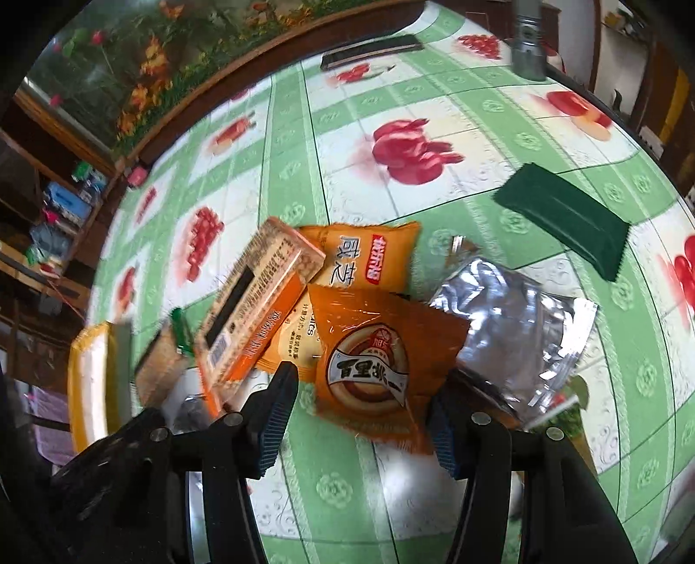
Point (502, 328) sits 10.3 centimeters from the camera.
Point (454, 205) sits 15.8 centimeters from the camera.
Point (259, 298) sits 13.4 centimeters from the camera.
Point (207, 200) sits 25.8 centimeters from the camera.
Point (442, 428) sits 7.7 centimeters from the camera.
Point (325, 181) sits 20.0 centimeters from the camera.
